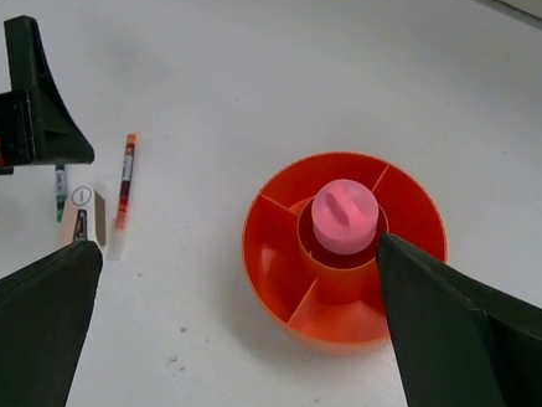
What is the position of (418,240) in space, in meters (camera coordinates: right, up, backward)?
(0.113, -0.028, -0.383)

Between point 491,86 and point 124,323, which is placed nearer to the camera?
point 124,323

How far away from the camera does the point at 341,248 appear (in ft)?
1.02

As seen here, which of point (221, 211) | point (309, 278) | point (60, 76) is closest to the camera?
point (309, 278)

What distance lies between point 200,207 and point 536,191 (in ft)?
1.04

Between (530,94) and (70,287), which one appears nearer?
(70,287)

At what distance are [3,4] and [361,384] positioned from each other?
65.7 centimetres

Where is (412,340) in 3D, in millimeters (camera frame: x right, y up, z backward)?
(34, -33, -119)

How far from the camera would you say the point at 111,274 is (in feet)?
1.53

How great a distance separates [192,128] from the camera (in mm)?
527

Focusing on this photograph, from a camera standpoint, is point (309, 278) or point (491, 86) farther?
point (491, 86)

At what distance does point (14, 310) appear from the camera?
96mm

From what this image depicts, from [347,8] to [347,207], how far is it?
1.207ft

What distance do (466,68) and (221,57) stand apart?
27.2 centimetres

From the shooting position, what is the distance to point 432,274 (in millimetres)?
109

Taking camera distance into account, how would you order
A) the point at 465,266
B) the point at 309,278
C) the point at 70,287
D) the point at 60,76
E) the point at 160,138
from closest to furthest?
the point at 70,287
the point at 309,278
the point at 465,266
the point at 160,138
the point at 60,76

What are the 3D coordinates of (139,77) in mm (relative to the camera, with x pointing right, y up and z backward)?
(-155, 148, -566)

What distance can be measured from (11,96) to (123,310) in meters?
0.22

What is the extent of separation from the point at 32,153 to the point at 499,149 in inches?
16.31

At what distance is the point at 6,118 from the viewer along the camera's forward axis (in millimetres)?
322

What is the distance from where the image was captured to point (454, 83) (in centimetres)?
51.9

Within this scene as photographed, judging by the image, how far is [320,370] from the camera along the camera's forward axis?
41.2cm

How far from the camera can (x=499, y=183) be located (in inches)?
18.37
